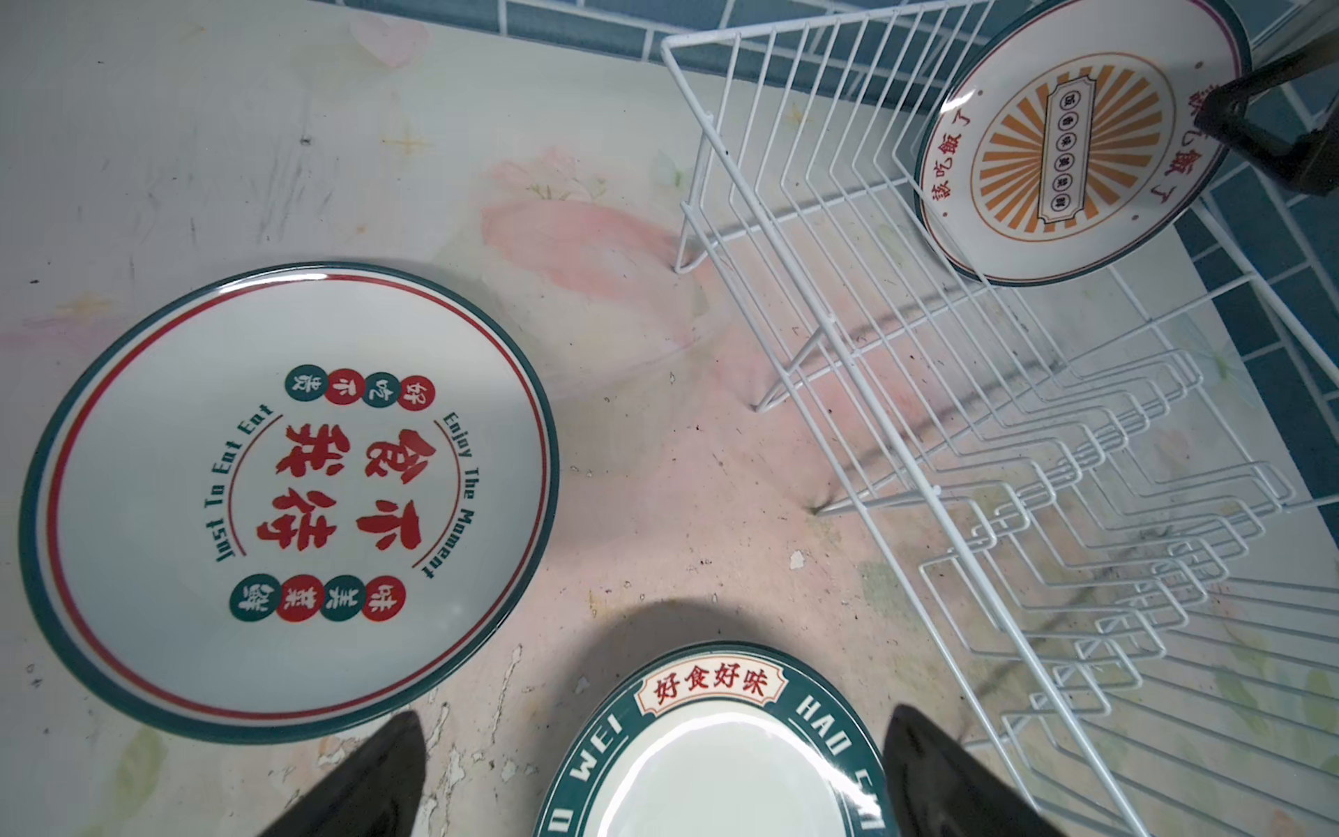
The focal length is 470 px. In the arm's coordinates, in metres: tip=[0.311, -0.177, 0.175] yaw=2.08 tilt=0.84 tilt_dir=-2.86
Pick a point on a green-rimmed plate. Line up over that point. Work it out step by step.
Green-rimmed plate: at (727, 745)
Spot straight below the gripper: (567, 675)
Offset right in the image ≈ 0.082 m
Offset up in the image ≈ -0.032 m
Image right, in the arm's axes = (cos(yaw), sin(yaw)) = (cos(2.08), sin(2.08)) = (-0.487, 0.873)
Image up, in the arm's axes = (-sin(yaw), cos(yaw)) = (-0.873, -0.487)
Move = offset right * image right + offset up * image up = 0.082 * (-0.487, 0.873) + (-0.032) * (-0.873, -0.487) = (-0.012, 0.087) m
Goal = tip + move = (0.311, -0.177) + (-0.012, 0.087) = (0.299, -0.090) m
Length of the move = sqrt((-0.012)^2 + 0.087^2) = 0.088 m
Lined up already (within 0.02 m)? 0.088 >= 0.02, so no
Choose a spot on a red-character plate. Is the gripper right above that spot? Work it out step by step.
Red-character plate: at (286, 533)
Spot straight below the gripper: (567, 675)
Offset right in the image ≈ -0.132 m
Offset up in the image ≈ 0.060 m
Image right, in the arm's axes = (cos(yaw), sin(yaw)) = (cos(2.08), sin(2.08)) = (-0.487, 0.873)
Image up, in the arm's axes = (-sin(yaw), cos(yaw)) = (-0.873, -0.487)
Move = offset right * image right + offset up * image up = -0.132 * (-0.487, 0.873) + 0.060 * (-0.873, -0.487) = (0.012, -0.144) m
Goal = tip + move = (0.311, -0.177) + (0.012, -0.144) = (0.323, -0.321) m
Length of the move = sqrt(0.012^2 + (-0.144)^2) = 0.144 m
Lined up (within 0.02 m)? 0.144 >= 0.02, so no
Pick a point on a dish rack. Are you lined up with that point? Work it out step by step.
Dish rack: at (1141, 675)
Spot straight below the gripper: (567, 675)
Offset right in the image ≈ 0.395 m
Offset up in the image ≈ -0.007 m
Image right, in the arm's axes = (cos(yaw), sin(yaw)) = (cos(2.08), sin(2.08)) = (-0.487, 0.873)
Image up, in the arm's axes = (-sin(yaw), cos(yaw)) = (-0.873, -0.487)
Move = offset right * image right + offset up * image up = 0.395 * (-0.487, 0.873) + (-0.007) * (-0.873, -0.487) = (-0.186, 0.348) m
Goal = tip + move = (0.311, -0.177) + (-0.186, 0.348) = (0.125, 0.171) m
Length of the move = sqrt((-0.186)^2 + 0.348^2) = 0.395 m
Lined up (within 0.02 m)? 0.395 >= 0.02, so no
